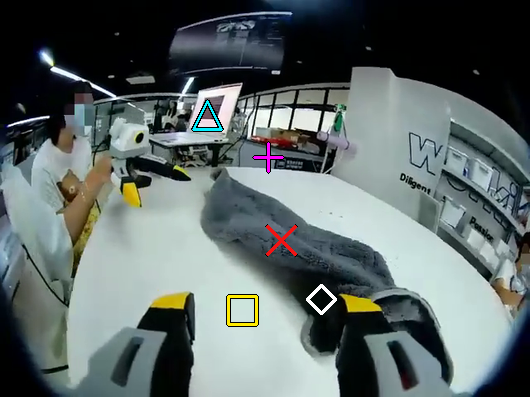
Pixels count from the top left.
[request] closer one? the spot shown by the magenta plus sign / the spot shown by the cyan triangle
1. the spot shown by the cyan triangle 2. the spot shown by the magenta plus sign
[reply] 1
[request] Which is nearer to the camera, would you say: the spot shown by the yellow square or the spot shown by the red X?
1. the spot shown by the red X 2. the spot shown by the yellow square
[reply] 2
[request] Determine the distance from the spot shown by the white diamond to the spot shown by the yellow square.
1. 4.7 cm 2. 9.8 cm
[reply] 2
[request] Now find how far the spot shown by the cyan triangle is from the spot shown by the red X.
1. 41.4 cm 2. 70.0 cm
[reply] 2
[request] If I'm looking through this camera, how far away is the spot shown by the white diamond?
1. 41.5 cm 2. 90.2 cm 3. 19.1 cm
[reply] 3
